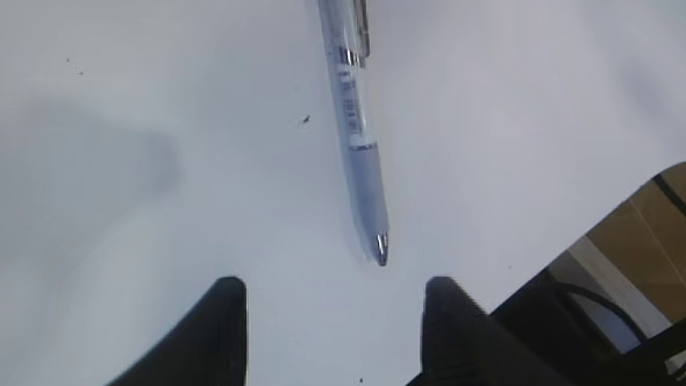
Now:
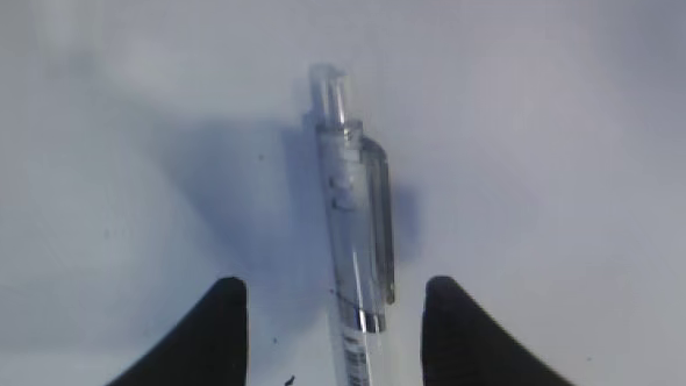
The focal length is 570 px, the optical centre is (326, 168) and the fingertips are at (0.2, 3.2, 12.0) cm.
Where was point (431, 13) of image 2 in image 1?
out of view
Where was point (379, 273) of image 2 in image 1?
[359, 31]
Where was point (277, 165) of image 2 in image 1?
out of view
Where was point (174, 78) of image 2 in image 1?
out of view
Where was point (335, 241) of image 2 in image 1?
[330, 8]
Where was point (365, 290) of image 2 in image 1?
[350, 36]
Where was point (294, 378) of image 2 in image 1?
[309, 116]
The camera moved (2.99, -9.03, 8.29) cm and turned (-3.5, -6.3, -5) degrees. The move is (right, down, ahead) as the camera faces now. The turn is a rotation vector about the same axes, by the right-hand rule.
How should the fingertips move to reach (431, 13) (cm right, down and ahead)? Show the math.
Same point in image 1: out of view, so can't triangulate
Depth ≈ 12.4 cm
Right of the camera = (x - centre x) · depth / focal length = (431 - 326) · 12.4 / 570 = 2.3 cm
Down from the camera = (y - centre y) · depth / focal length = (13 - 168) · 12.4 / 570 = -3.4 cm
Offset = (right, down, depth) - fingertips = (2.3, -3.4, 12.4) - (0.2, 3.2, 12.0) = (2.1, -6.6, 0.4) cm
Between the fingers? no
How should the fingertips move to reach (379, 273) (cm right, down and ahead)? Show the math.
Same point in image 1: (359, 31)
Lens distortion: small
Corrected for the turn = (359, 31) rotated by (3.5, 6.3, 5) degrees = (437, -2)
Parallax in y = -2 - 273 = -275 px
Pixels from centre = -2 - 168 = -170 px
Depth = (focal length · move down - pixels from centre · move ahead) / parallax = (570 · (-9.03) - (-170) · 8.29) / (-275) = (-5147.1 - (-1409.3)) / (-275) = -3737.8 / (-275) = 13.6 cm
Right of the camera = (x - centre x) · depth / focal length = (379 - 326) · 13.6 / 570 = 1.3 cm
Down from the camera = (y - centre y) · depth / focal length = (273 - 168) · 13.6 / 570 = 2.5 cm
Offset = (right, down, depth) - fingertips = (1.3, 2.5, 13.6) - (0.2, 3.2, 12.0) = (1.1, -0.7, 1.6) cm
Between the fingers? no
